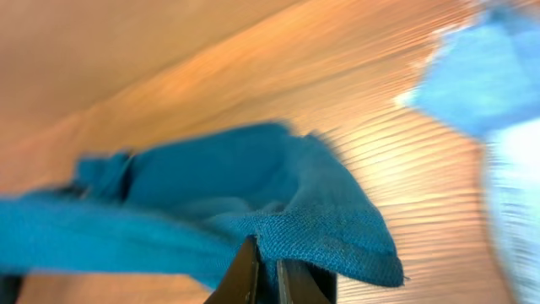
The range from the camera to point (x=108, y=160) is 22.7 inches.
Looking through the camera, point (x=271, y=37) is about 19.7 inches away.
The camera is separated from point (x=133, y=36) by 20.3 inches.
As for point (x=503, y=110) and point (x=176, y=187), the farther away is point (x=176, y=187).
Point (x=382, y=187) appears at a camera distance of 14.1 inches.
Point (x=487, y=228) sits 11.9 inches from the camera.
